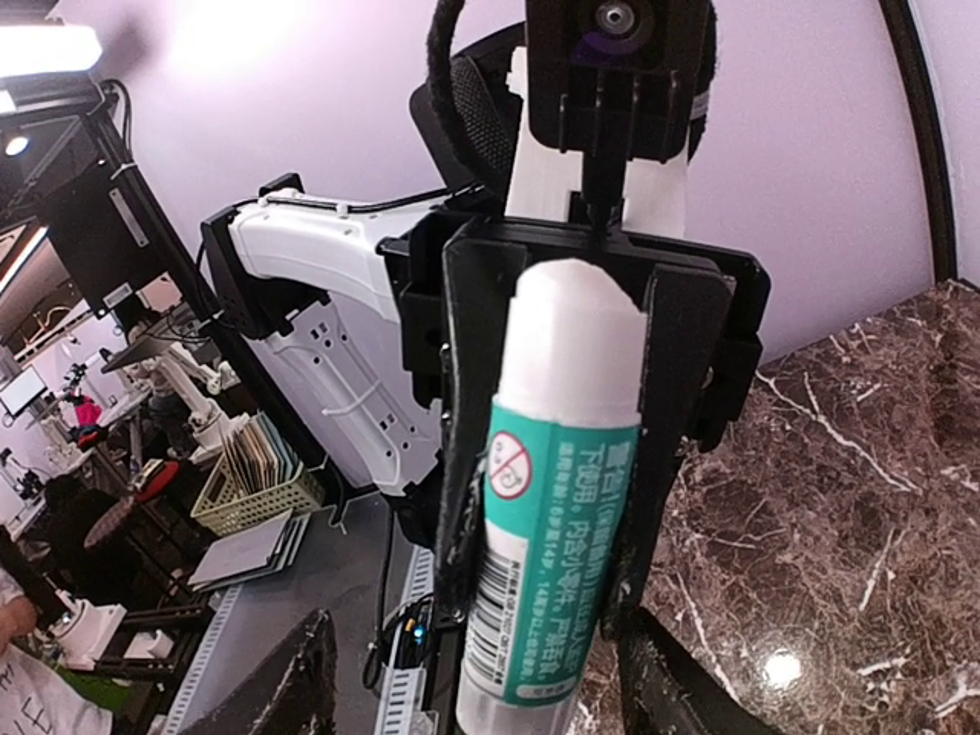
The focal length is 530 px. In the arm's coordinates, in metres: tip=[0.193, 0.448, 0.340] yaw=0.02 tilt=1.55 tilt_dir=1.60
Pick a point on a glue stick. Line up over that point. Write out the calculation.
Glue stick: pixel (567, 417)
Spot straight below the gripper: (477, 634)
Error right in the picture ≈ 0.032 m
Error up in the picture ≈ 0.001 m
Picture right, in the arm's axes = (cos(yaw), sin(yaw)) = (cos(0.02), sin(0.02)) = (1.000, 0.020)
Picture up, in the arm's axes = (-sin(yaw), cos(yaw)) = (-0.020, 1.000)
Move = error right · picture right + error up · picture up = 0.032 · (1.000, 0.020) + 0.001 · (-0.020, 1.000) = (0.032, 0.002) m
Target = tip + move = (0.193, 0.448) + (0.032, 0.002) = (0.225, 0.450) m
Distance to move = √(0.032² + 0.002²) = 0.032 m
Lined up already (within 0.02 m)? 0.032 ≥ 0.02, so no
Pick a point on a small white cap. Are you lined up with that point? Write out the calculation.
Small white cap: pixel (576, 329)
Spot straight below the gripper: (477, 634)
Error right in the picture ≈ 0.038 m
Error up in the picture ≈ 0.007 m
Picture right, in the arm's axes = (cos(yaw), sin(yaw)) = (cos(0.02), sin(0.02)) = (1.000, 0.020)
Picture up, in the arm's axes = (-sin(yaw), cos(yaw)) = (-0.020, 1.000)
Move = error right · picture right + error up · picture up = 0.038 · (1.000, 0.020) + 0.007 · (-0.020, 1.000) = (0.038, 0.008) m
Target = tip + move = (0.193, 0.448) + (0.038, 0.008) = (0.231, 0.456) m
Distance to move = √(0.038² + 0.008²) = 0.039 m
Lined up (within 0.02 m)? 0.039 ≥ 0.02, so no
